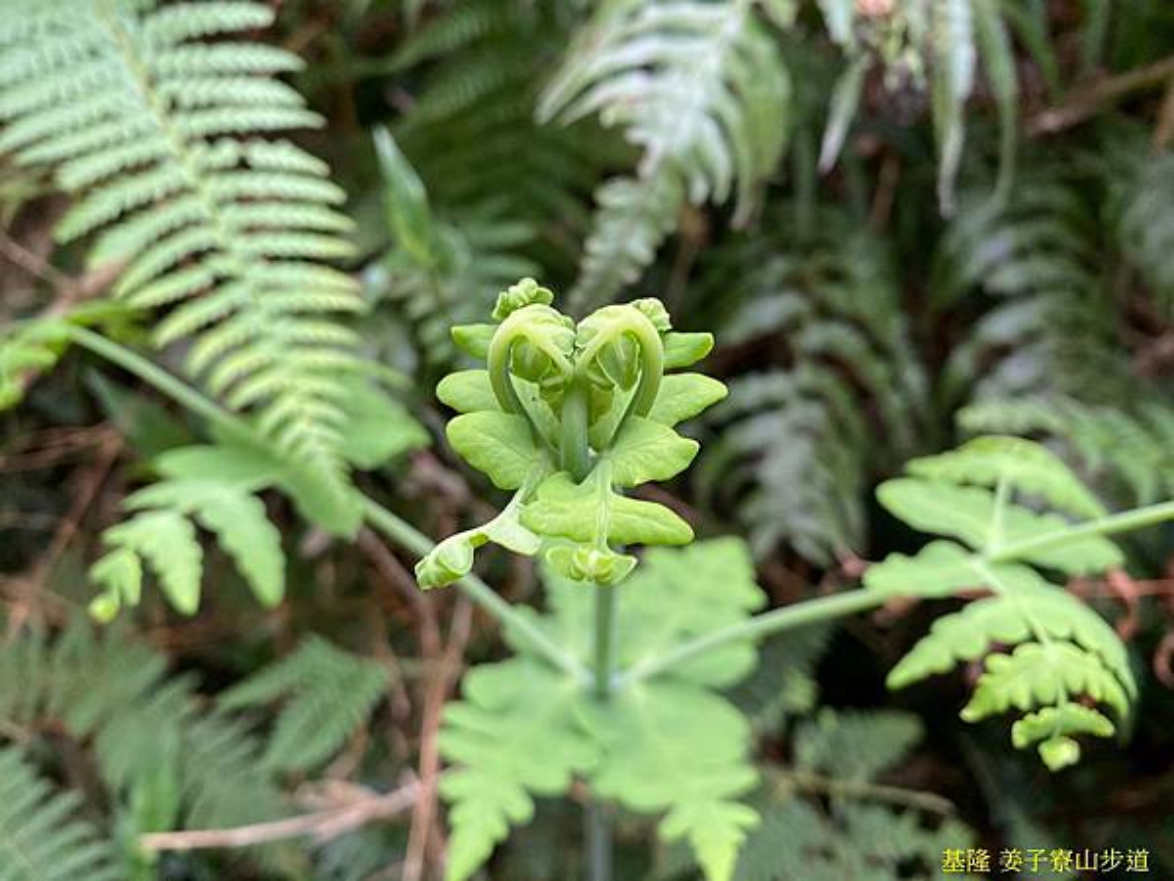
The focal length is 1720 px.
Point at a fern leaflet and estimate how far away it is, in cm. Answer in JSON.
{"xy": [1014, 586], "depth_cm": 45.3}
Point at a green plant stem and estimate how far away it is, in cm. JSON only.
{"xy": [370, 506], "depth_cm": 47.5}
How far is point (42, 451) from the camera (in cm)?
62.4
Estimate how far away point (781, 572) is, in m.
0.59
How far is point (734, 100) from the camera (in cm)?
53.7
